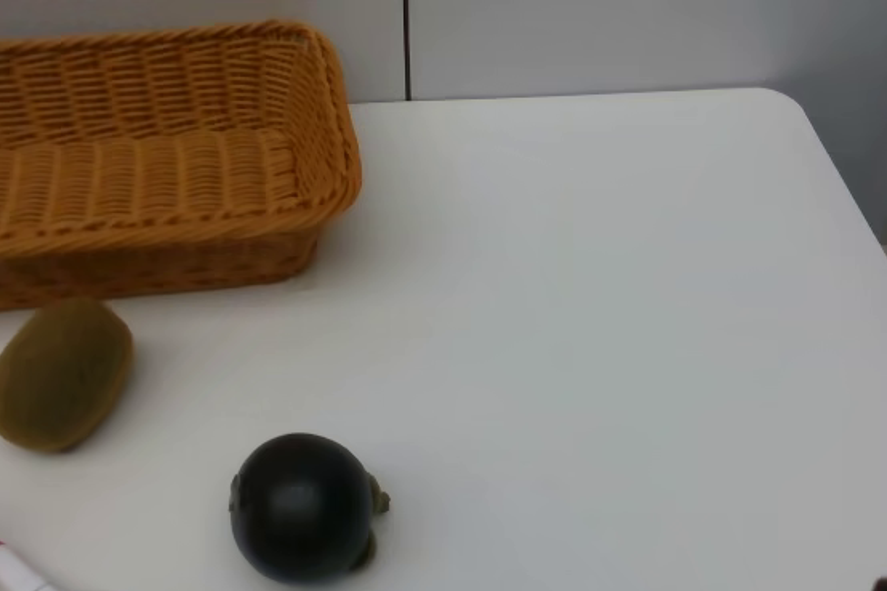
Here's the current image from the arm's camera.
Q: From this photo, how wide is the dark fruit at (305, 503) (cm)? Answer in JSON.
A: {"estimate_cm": 7.0}
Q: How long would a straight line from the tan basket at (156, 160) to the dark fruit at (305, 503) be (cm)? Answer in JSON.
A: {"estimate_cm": 31.4}
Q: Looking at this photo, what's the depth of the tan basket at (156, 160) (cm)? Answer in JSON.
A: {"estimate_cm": 60.3}
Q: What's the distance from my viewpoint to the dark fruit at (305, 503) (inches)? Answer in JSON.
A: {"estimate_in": 15.2}
